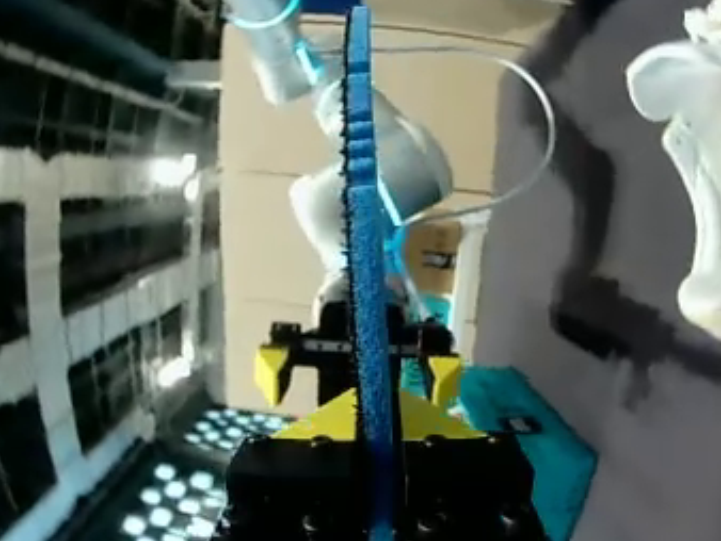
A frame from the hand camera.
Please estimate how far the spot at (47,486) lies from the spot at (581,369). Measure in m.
6.95
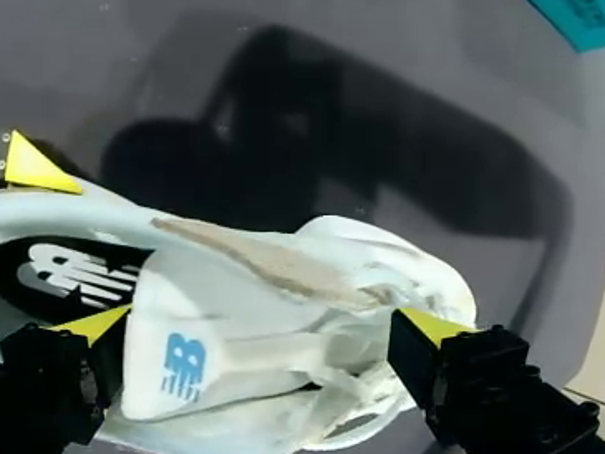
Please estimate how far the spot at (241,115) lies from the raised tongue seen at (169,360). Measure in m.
0.14
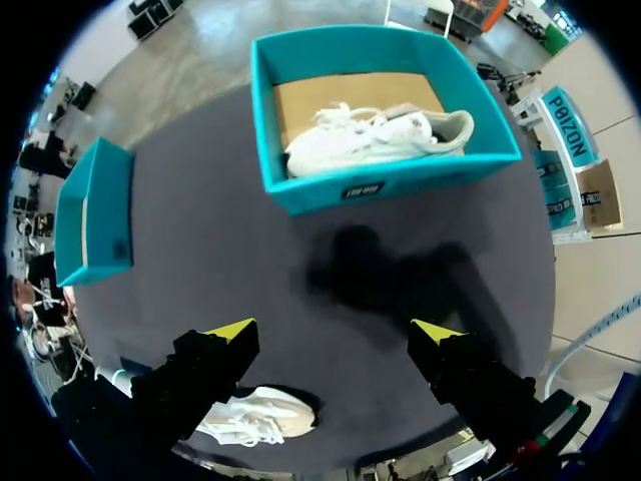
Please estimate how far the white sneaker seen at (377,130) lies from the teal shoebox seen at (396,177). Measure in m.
0.07
